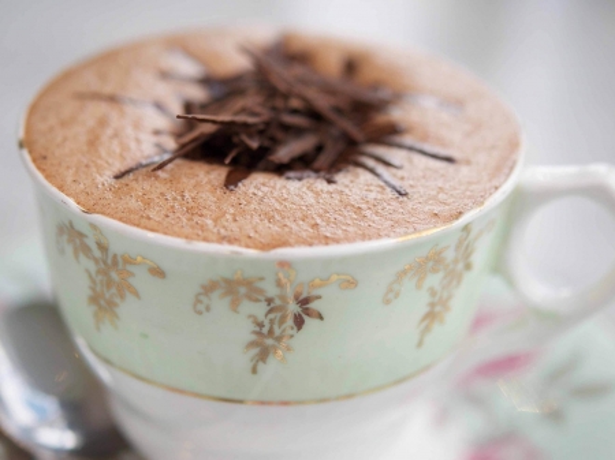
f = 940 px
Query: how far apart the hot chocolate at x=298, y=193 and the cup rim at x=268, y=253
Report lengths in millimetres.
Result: 18 mm
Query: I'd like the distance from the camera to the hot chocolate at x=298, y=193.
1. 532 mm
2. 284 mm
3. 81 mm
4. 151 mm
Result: 4
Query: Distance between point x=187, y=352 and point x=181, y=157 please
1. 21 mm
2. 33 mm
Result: 2
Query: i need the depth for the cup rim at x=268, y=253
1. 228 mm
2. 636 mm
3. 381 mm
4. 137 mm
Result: 4
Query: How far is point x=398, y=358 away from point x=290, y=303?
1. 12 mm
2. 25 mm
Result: 2
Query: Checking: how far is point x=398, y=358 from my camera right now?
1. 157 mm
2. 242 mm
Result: 1
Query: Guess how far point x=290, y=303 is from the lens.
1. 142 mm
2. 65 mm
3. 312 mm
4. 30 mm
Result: 1
